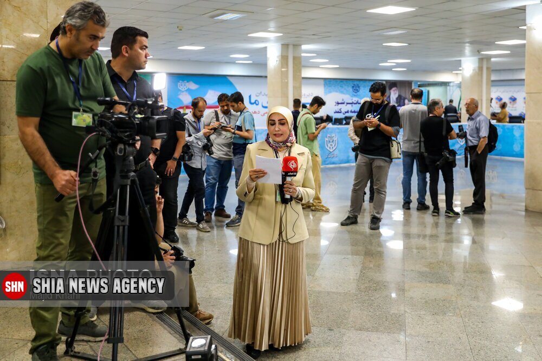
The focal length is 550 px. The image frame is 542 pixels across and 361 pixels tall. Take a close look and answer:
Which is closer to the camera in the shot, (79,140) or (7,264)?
(79,140)

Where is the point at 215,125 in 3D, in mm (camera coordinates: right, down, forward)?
(-736, -739, 7293)

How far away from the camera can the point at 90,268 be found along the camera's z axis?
2.83 metres

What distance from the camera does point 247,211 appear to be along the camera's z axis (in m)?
3.38

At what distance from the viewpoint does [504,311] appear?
13.4 ft

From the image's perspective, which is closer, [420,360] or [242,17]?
[420,360]

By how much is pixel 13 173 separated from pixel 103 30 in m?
2.07

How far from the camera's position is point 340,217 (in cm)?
794

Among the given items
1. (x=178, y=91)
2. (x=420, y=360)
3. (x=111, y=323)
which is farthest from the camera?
(x=178, y=91)

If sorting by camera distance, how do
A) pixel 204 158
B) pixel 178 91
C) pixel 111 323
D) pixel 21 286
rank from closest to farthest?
pixel 111 323 → pixel 21 286 → pixel 204 158 → pixel 178 91

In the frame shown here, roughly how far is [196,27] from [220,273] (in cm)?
870

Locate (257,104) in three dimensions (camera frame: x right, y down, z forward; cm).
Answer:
(-56, -321, 2309)

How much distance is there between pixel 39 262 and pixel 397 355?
7.04 feet

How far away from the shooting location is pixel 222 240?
6.46 metres

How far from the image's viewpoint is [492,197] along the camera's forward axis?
9.81 metres

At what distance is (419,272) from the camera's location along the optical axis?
5152 millimetres

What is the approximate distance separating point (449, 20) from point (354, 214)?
665 centimetres

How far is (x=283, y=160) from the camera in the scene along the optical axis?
129 inches

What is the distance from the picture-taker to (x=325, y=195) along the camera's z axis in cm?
1012

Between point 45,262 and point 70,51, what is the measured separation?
3.55 feet

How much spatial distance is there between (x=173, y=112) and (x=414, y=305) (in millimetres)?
3097

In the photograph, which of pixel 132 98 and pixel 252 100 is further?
pixel 252 100

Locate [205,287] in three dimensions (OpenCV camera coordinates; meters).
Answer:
(-0.56, 0.92, 4.68)
